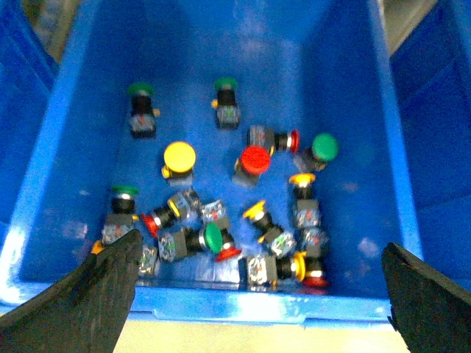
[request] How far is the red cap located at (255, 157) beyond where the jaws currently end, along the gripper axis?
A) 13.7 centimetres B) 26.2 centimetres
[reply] B) 26.2 centimetres
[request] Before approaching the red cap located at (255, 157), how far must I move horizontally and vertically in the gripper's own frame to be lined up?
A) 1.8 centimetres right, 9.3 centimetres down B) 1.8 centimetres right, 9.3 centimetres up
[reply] A) 1.8 centimetres right, 9.3 centimetres down
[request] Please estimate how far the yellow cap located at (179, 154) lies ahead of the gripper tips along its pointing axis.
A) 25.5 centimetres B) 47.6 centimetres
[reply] A) 25.5 centimetres
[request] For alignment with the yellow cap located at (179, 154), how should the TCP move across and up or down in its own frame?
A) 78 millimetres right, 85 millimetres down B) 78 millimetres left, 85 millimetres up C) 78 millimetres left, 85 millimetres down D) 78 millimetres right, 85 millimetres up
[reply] C) 78 millimetres left, 85 millimetres down
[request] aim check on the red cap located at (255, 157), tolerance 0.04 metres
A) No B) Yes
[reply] A) No
